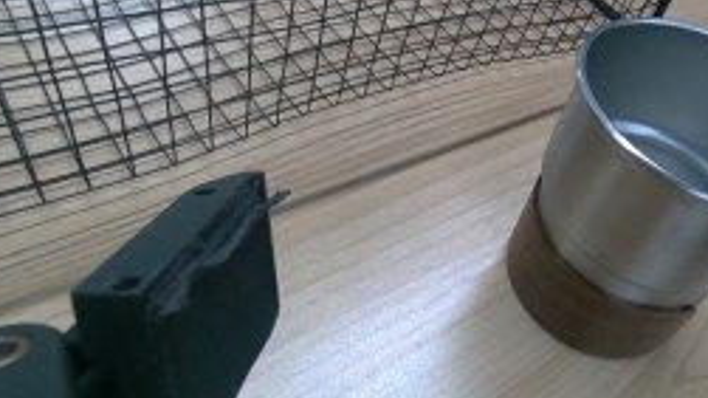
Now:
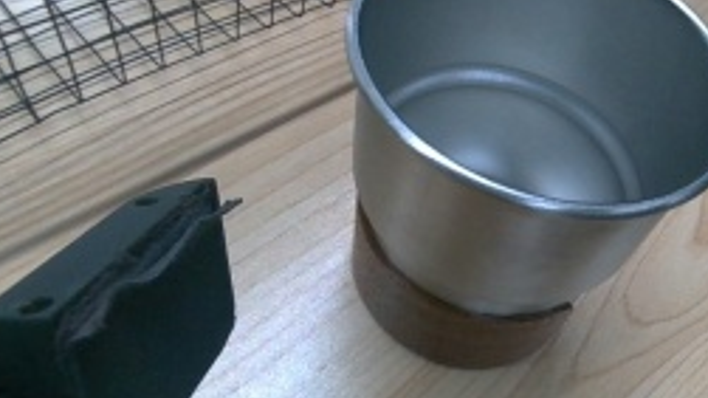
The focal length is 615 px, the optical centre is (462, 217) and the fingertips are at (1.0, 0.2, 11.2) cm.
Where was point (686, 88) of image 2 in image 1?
out of view
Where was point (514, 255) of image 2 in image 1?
[669, 242]
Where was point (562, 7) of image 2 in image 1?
[706, 82]
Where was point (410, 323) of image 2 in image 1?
[563, 309]
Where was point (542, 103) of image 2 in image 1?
[673, 152]
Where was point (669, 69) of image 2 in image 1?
out of view
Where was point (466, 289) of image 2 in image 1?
[621, 274]
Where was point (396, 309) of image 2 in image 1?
[549, 296]
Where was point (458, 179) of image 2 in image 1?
[654, 172]
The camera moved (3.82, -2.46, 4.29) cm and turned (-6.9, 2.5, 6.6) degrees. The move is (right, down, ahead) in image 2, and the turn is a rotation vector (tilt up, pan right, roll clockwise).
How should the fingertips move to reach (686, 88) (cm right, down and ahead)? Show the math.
Match in image 1: out of view, so can't triangulate
Depth by eye: about 13.8 cm
Right of the camera = (x - centre x) * depth / focal length = (686 - 462) * 13.8 / 615 = 5.0 cm
Down from the camera = (y - centre y) * depth / focal length = (88 - 217) * 13.8 / 615 = -2.9 cm
From the fingertips = (right, down, depth) - fingertips = (5.0, -2.9, 13.8) - (1.0, 0.2, 11.2) = (4.0, -3.1, 2.6) cm
Between the fingers? no
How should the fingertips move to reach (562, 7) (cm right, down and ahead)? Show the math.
Match in image 1: (706, 82)
Lens distortion: small
With the camera's turn undone = (706, 82) rotated by (6.9, -2.5, -6.6) degrees = (662, -22)
Disparity in x = 662 - 562 = 100 px
Pixels from centre = 662 - 462 = 200 px
Depth = (focal length * move right - pixels from centre * move ahead) / disparity = (615 * 3.82 - 200 * 4.29) / 100 = (2349.3 - 858) / 100 = 1491.3 / 100 = 14.9 cm
Right of the camera = (x - centre x) * depth / focal length = (562 - 462) * 14.9 / 615 = 2.4 cm
Down from the camera = (y - centre y) * depth / focal length = (7 - 217) * 14.9 / 615 = -5.1 cm
From the fingertips = (right, down, depth) - fingertips = (2.4, -5.1, 14.9) - (1.0, 0.2, 11.2) = (1.4, -5.3, 3.7) cm
Between the fingers? no
